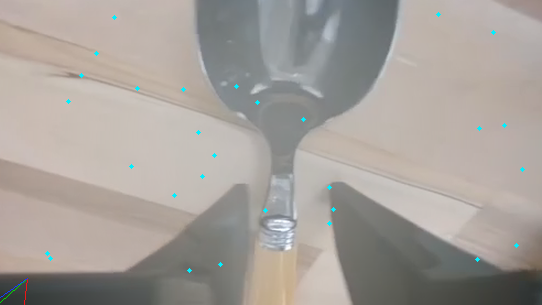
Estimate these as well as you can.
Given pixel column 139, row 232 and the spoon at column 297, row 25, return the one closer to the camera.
The spoon at column 297, row 25.

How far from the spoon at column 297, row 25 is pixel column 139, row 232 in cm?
8.8 centimetres.

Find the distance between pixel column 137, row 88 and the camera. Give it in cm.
9.3 centimetres.

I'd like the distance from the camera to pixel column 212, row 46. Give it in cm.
8.2 centimetres.

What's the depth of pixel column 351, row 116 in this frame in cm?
9.6 centimetres.

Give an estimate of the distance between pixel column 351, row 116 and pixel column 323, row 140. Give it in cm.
1.0 centimetres.

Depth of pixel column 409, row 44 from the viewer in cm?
8.5 centimetres.

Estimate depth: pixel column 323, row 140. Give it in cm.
10.0 centimetres.

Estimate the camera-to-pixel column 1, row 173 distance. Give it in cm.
10.8 centimetres.

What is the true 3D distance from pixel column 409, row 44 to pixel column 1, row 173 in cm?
12.3 centimetres.

